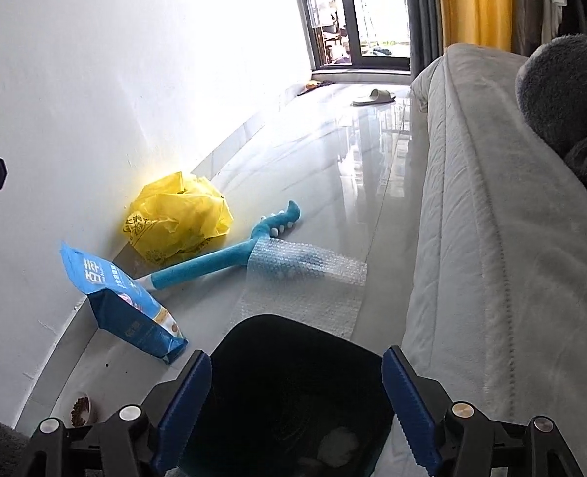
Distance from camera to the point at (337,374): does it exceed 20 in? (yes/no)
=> No.
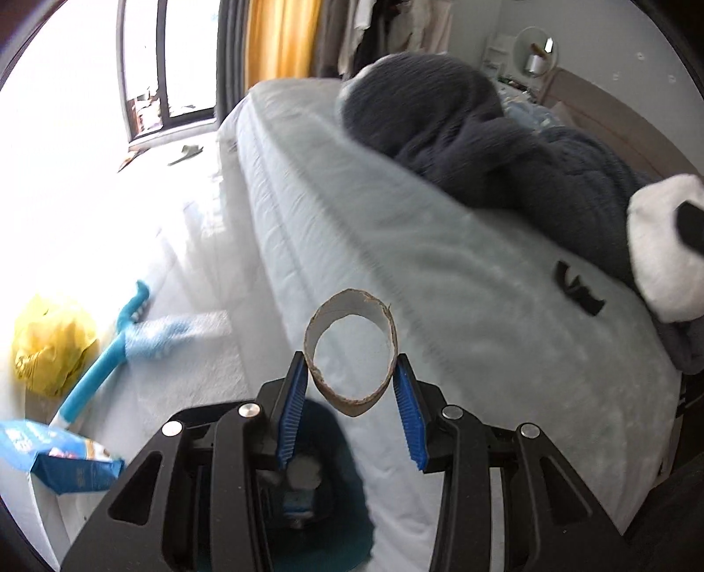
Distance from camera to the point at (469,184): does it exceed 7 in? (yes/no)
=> Yes.
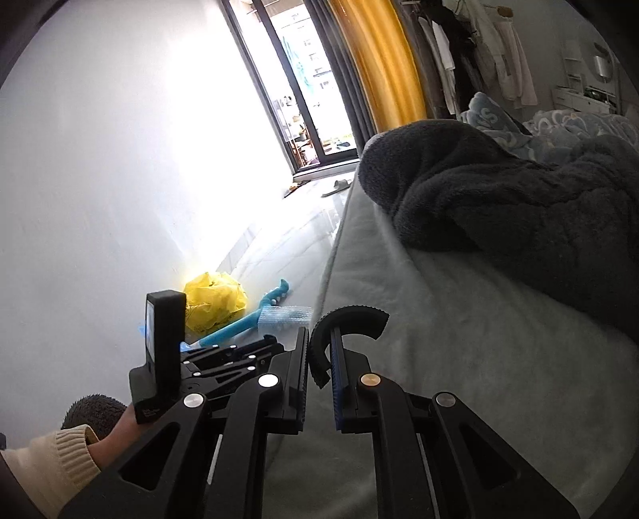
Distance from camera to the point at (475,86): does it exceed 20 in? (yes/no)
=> Yes.
